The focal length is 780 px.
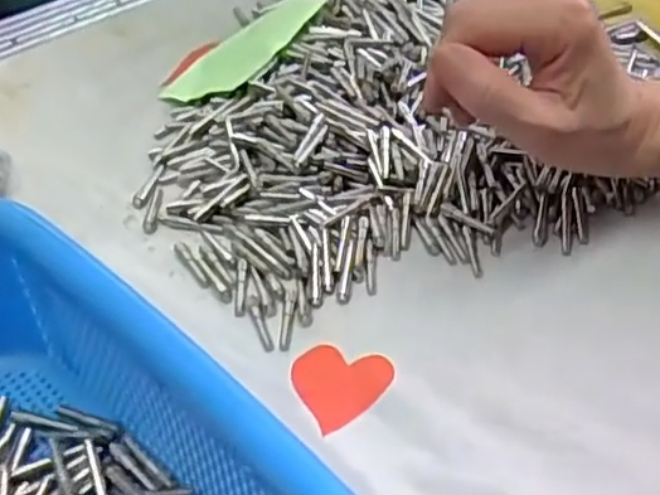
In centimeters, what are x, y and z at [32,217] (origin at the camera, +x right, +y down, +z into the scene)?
(-9.9, -1.0, 28.4)

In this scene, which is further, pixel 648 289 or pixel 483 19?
pixel 648 289

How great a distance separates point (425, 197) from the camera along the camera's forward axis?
36.3cm

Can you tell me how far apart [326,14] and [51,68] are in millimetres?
157

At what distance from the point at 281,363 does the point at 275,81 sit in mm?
168

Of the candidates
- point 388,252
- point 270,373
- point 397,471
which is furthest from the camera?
point 388,252

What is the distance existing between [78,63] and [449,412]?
310 millimetres

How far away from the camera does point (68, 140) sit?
0.437 metres

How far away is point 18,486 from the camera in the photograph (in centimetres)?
28.8

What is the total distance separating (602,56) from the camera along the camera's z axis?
0.942 ft

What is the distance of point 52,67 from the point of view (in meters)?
0.470

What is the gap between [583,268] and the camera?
0.329 m

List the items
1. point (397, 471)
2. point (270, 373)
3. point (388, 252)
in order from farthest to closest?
point (388, 252), point (270, 373), point (397, 471)

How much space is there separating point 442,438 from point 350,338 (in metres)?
0.061

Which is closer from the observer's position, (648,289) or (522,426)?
(522,426)

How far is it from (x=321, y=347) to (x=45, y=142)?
0.205m

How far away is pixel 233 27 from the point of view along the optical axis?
0.501 meters

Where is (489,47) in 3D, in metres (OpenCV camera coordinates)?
(0.060, -0.074, 0.286)

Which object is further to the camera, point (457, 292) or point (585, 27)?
point (457, 292)

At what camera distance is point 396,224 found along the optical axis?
0.358 m

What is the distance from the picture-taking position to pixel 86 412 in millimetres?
309

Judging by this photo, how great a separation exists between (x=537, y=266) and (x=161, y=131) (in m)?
0.211

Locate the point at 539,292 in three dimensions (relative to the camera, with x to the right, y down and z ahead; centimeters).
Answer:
(9.1, 2.0, 32.5)
